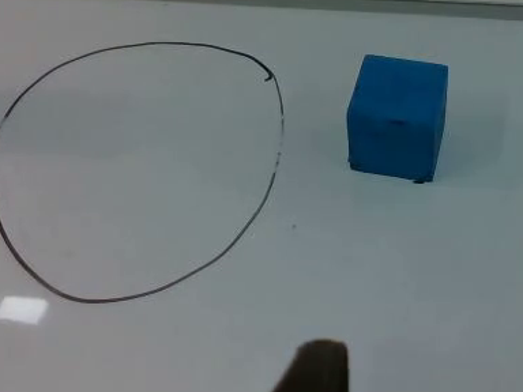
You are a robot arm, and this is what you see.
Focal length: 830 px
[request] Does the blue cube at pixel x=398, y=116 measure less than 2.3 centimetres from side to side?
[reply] no
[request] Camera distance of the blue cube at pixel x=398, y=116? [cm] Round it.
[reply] approx. 45 centimetres
